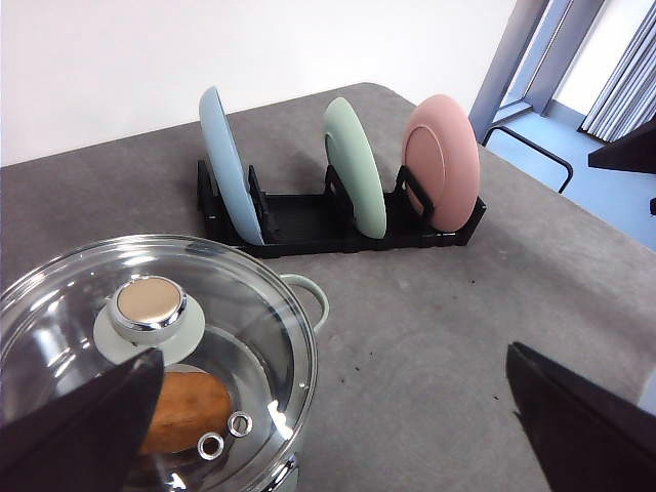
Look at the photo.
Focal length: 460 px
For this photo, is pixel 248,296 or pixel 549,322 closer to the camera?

Pixel 248,296

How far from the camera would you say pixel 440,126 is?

24.4 inches

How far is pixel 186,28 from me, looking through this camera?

28.8 inches

